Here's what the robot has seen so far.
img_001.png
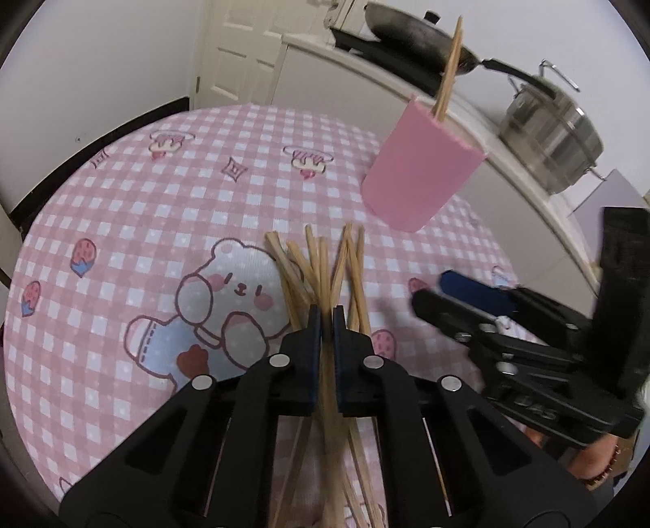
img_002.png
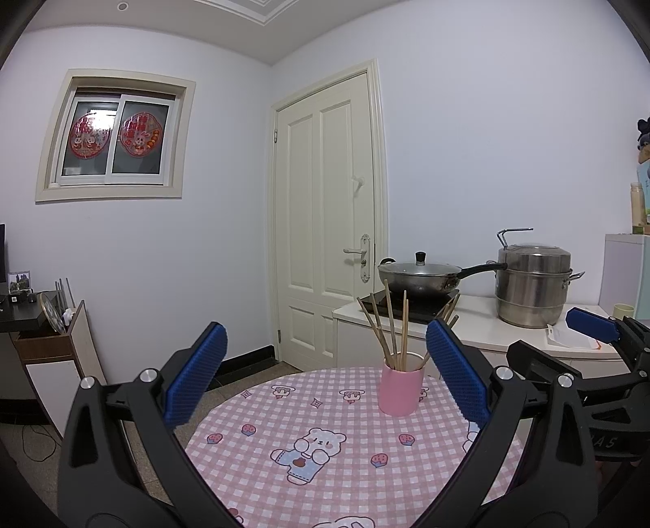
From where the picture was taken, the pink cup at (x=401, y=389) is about 384 mm away.
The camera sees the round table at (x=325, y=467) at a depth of 272 mm.
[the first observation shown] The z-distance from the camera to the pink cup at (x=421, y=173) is 186 mm.
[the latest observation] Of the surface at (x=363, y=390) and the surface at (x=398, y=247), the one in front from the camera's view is the surface at (x=363, y=390).
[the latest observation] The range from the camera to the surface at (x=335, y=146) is 1410 mm.
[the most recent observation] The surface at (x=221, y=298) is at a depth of 1618 mm.
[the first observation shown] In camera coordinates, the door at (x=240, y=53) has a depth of 918 mm.
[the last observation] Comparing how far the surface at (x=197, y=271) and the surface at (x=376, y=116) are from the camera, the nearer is the surface at (x=376, y=116).
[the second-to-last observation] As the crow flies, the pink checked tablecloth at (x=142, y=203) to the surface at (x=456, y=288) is 247 mm.
